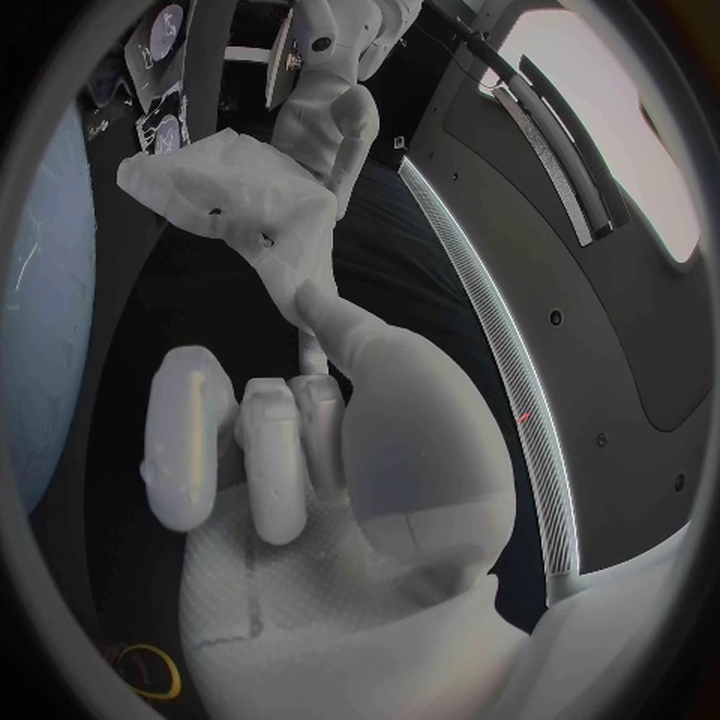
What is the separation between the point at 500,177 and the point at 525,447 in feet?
5.382

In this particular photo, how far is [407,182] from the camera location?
2193mm

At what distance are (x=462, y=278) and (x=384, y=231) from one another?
72.2 centimetres

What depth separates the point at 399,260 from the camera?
1229 millimetres

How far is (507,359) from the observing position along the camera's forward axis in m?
1.129

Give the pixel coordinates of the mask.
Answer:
(237, 186)

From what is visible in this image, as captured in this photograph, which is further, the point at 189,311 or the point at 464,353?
the point at 464,353

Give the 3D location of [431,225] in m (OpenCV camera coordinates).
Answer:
(0.784, -1.100, 1.807)

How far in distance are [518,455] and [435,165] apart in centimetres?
238.9

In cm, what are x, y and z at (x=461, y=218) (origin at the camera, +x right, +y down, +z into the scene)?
(98.6, -105.0, 154.0)

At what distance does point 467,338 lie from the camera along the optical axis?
3.830 ft

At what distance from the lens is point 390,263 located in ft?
3.858

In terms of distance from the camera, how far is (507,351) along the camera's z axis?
1133mm

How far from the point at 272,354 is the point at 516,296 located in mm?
1517

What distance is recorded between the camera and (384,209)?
60.13 inches

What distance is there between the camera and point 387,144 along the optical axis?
2.181 metres

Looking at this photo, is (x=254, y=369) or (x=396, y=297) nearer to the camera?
(x=254, y=369)

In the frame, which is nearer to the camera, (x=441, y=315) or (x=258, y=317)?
(x=258, y=317)
